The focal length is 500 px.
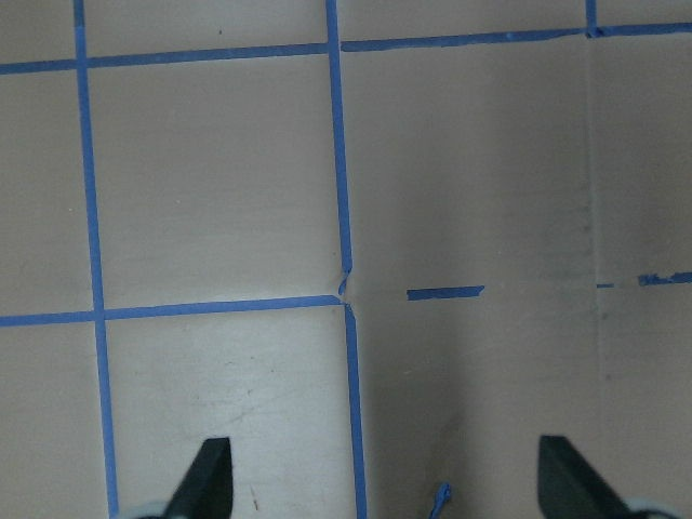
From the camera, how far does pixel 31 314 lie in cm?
48.4

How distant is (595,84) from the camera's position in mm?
481

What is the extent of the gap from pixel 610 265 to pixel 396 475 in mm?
292

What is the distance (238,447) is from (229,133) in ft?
0.999

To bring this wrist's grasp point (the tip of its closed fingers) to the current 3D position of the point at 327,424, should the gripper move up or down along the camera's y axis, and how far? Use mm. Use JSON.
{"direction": "down", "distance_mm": 103}

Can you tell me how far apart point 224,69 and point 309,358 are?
290 millimetres

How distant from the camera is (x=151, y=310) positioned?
0.485 m

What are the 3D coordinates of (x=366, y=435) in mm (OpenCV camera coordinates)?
(15, 172, 488)

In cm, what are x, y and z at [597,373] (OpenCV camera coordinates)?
(24.1, 11.2, 48.7)

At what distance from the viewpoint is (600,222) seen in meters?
0.484

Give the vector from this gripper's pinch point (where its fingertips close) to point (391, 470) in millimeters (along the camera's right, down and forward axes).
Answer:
(29, 149, 328)

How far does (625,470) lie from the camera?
0.489 m

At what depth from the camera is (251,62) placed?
480mm

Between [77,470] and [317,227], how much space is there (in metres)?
0.335

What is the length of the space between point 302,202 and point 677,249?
36.7 cm

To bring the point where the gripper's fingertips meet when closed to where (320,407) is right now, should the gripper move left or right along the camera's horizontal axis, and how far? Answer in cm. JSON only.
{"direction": "left", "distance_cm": 4.1}

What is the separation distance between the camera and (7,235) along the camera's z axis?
0.482 metres

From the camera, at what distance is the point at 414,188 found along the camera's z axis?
48.3cm

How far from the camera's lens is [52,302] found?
484 mm

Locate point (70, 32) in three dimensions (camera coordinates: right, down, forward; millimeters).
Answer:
(-269, -218, 479)

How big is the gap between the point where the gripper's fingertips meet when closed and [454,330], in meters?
0.338

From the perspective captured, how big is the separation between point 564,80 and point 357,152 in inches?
8.33
